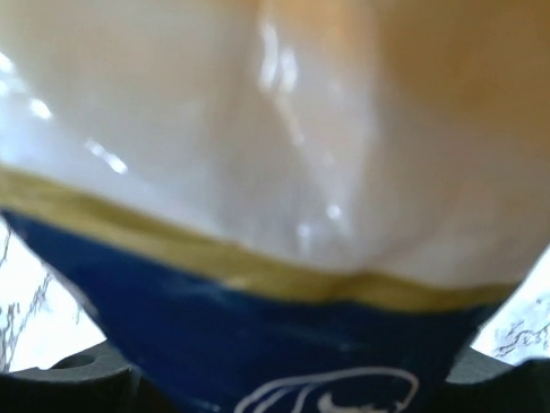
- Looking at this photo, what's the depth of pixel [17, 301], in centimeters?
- 33.5 centimeters
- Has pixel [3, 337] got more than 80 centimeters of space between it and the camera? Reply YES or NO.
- NO
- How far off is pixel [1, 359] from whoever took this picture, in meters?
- 0.332 meters
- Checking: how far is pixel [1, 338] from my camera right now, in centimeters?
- 33.6 centimeters
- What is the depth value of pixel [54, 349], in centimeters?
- 31.6 centimeters
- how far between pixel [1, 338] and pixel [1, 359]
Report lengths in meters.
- 0.015 meters
